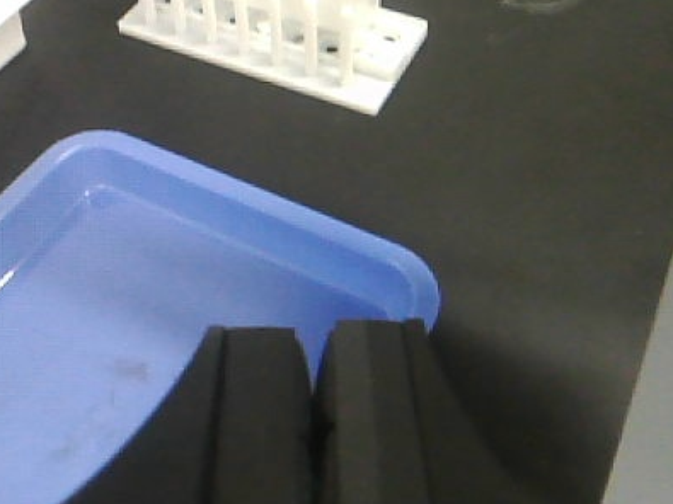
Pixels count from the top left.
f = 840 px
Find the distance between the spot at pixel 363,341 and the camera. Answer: 0.112 m.
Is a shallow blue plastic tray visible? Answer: Yes.
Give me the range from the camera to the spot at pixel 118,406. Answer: 0.451 m.
